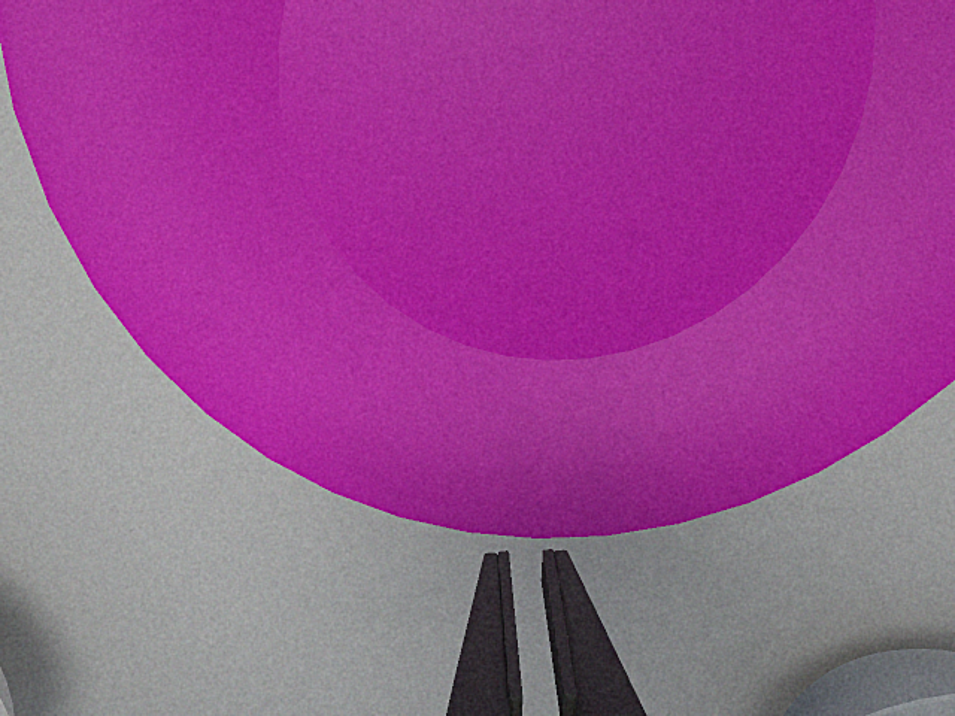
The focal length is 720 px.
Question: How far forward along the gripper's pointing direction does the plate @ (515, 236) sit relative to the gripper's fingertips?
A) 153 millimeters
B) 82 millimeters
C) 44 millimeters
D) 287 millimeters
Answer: B

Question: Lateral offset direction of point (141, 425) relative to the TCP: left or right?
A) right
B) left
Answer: B

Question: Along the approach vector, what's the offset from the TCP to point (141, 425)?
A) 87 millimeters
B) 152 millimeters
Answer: A

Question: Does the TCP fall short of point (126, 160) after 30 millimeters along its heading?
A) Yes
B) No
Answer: A

